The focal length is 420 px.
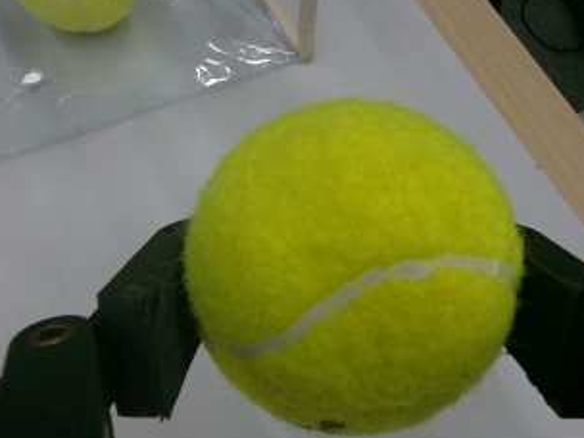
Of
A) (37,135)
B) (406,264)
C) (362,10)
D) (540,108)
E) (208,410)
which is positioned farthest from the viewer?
(540,108)

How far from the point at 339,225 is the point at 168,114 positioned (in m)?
0.207

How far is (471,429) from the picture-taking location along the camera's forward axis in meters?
0.214

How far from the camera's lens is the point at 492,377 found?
0.226 metres

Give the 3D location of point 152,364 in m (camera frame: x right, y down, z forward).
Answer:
(-0.023, 0.024, 0.070)

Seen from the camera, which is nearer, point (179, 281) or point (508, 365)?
point (179, 281)

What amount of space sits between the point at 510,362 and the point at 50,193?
26.4 cm

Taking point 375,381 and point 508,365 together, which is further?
point 508,365

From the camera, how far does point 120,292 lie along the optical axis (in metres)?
0.070

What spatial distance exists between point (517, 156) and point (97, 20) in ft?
0.909

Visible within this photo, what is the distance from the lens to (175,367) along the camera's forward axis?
77 mm

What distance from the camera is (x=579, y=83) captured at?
1.263 metres

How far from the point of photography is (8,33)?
0.799 ft

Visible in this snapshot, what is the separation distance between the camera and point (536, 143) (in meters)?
0.318

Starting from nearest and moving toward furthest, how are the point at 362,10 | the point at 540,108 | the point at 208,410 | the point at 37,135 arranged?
the point at 208,410 < the point at 37,135 < the point at 362,10 < the point at 540,108

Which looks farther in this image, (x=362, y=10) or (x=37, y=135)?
(x=362, y=10)

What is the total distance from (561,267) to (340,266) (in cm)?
4.5

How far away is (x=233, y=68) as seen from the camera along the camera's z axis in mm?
264

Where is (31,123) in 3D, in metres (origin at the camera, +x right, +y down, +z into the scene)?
(-0.138, -0.051, 0.226)

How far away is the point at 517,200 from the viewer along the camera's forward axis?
0.894 ft

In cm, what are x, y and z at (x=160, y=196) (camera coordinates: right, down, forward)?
(-7.0, -1.2, 22.5)

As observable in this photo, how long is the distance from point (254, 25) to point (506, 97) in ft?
0.675
